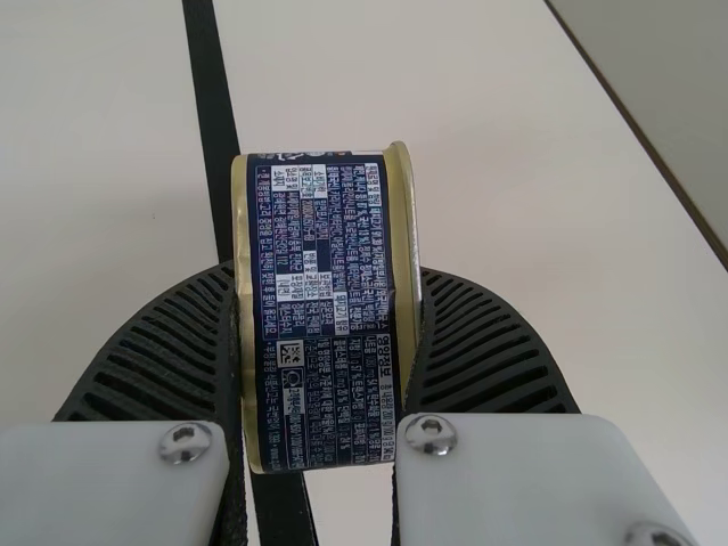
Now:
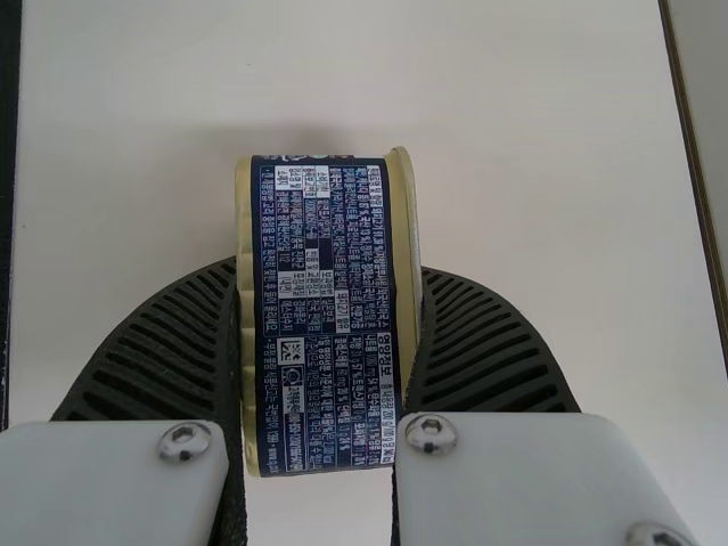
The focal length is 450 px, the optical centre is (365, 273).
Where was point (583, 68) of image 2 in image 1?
[581, 181]
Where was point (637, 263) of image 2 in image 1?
[669, 297]
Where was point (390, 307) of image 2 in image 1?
moved
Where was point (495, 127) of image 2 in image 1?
[536, 232]
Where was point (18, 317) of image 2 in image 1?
hidden
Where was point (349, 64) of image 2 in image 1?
[435, 220]
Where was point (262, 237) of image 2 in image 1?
moved
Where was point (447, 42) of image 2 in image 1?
[489, 191]
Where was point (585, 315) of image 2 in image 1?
[645, 341]
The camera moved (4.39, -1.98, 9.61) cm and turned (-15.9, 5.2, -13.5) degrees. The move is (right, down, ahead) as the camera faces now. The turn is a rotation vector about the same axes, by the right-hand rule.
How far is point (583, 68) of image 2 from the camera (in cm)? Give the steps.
In image 1: (581, 181)
Lens distortion: small
Without the rotation = (581, 181) rotated by (15.9, -5.2, 13.5) degrees = (579, 101)
Parallax in y = 101 - 68 = 33 px
Pixels from centre = 101 - 273 = -172 px
Depth = (focal length * move down - pixels from centre * move ahead) / parallax = (450 * (-1.98) - (-172) * 9.61) / 33 = (-891 - (-1652.92)) / 33 = 761.92 / 33 = 23.1 cm
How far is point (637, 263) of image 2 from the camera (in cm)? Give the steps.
In image 1: (669, 297)
Lens distortion: small
Without the rotation = (669, 297) rotated by (15.9, -5.2, 13.5) degrees = (615, 237)
Parallax in y = 237 - 263 = -26 px
Pixels from centre = 237 - 273 = -36 px
Depth = (focal length * move down - pixels from centre * move ahead) / parallax = (450 * (-1.98) - (-36) * 9.61) / (-26) = (-891 - (-345.96)) / (-26) = -545.04 / (-26) = 21.0 cm
